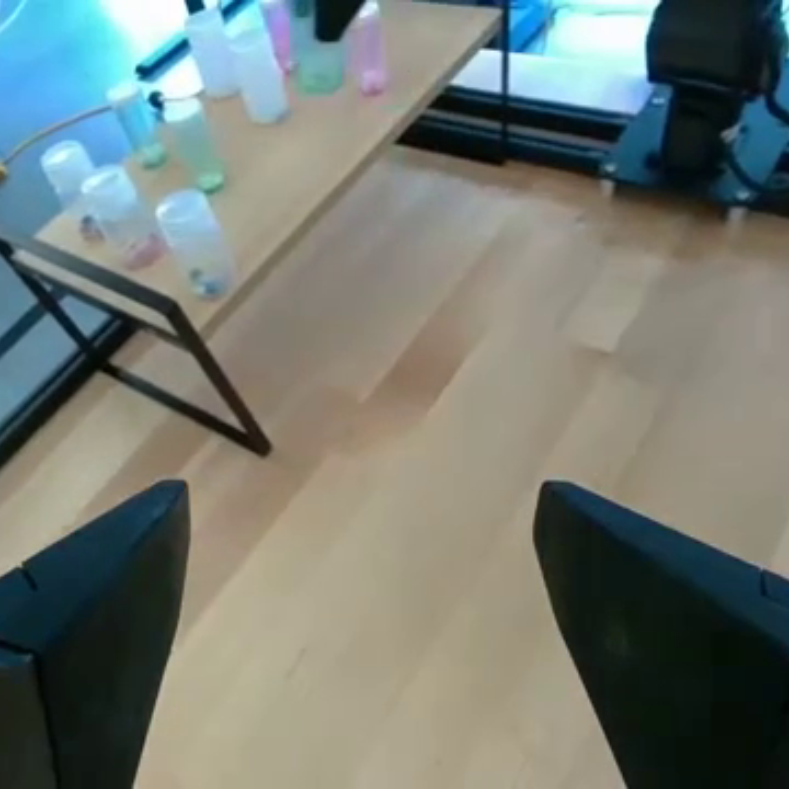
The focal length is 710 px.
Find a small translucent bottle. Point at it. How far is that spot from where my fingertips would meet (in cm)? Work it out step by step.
Where the fingertips would meet: pixel (361, 525), depth ≈ 11.0 cm
Small translucent bottle: pixel (126, 95), depth ≈ 51.6 cm
Forward = object depth - fingertip depth = 51.6 - 11.0 = 40.6 cm
Right of the fingertips ≈ -13.4 cm
Down from the fingertips ≈ -24.3 cm
Total distance = sqrt(forward^2 + right^2 + down^2) = sqrt(40.6^2 + (-13.4)^2 + (-24.3)^2) = 49.2 cm
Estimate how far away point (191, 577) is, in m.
0.499
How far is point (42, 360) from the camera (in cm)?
202.2
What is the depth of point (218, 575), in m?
0.496
